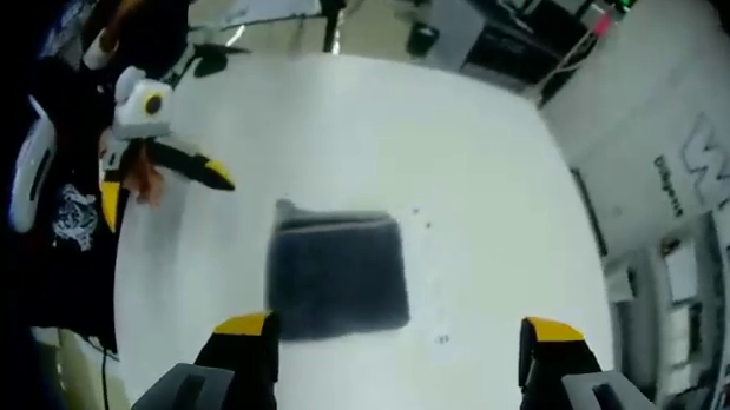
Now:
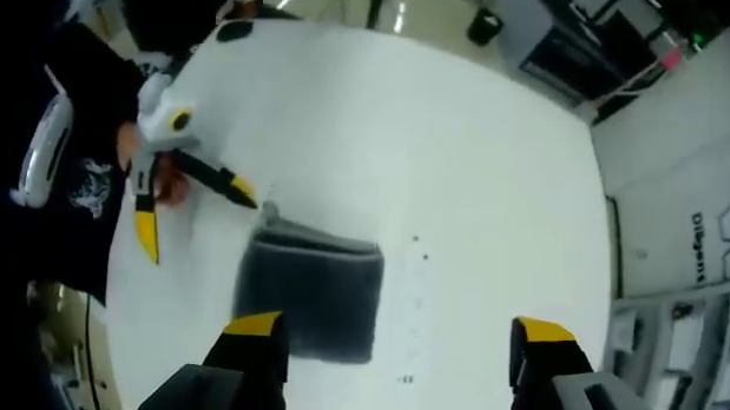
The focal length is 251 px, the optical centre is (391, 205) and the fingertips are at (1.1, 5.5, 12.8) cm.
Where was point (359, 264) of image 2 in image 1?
[381, 228]
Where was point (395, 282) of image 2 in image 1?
[411, 246]
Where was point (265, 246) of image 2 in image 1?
[290, 232]
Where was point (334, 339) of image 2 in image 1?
[372, 305]
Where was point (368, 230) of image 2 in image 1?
[375, 208]
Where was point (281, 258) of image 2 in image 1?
[308, 237]
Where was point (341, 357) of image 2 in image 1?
[381, 321]
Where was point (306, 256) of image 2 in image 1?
[330, 231]
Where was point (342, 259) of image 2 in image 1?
[365, 227]
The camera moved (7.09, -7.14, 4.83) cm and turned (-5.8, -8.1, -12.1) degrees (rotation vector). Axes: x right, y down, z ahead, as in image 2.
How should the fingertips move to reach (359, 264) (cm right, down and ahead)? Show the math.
In image 1: (381, 228)
Lens distortion: small
With the camera's turn undone = (381, 228) rotated by (5.8, 8.1, 12.1) degrees = (414, 204)
Parallax in y = 204 - 264 = -60 px
Pixels from centre = 204 - 205 = -1 px
Depth = (focal length × move down - pixels from centre × move ahead) / parallax = (251 × (-7.14) - (-1) × 4.83) / (-60) = (-1792.14 - (-4.83)) / (-60) = -1787.31 / (-60) = 29.8 cm
Right of the camera = (x - centre x) × depth / focal length = (359 - 391) × 29.8 / 251 = -3.8 cm
Down from the camera = (y - centre y) × depth / focal length = (264 - 205) × 29.8 / 251 = 7.0 cm
Offset = (right, down, depth) - fingertips = (-3.8, 7.0, 29.8) - (1.1, 5.5, 12.8) = (-4.9, 1.5, 17.0) cm
Is that point where the fingertips would close? no
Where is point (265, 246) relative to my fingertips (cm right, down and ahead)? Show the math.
In image 1: (290, 232)
Lens distortion: too large to triangulate
Depth by eye ≈ 28.6 cm
Right of the camera ≈ -15.9 cm
Down from the camera ≈ 5.2 cm
Offset = (right, down, depth) - fingertips = (-15.9, 5.2, 28.6) - (1.1, 5.5, 12.8) = (-17.0, -0.3, 15.8) cm
Is that point where the fingertips would close? no
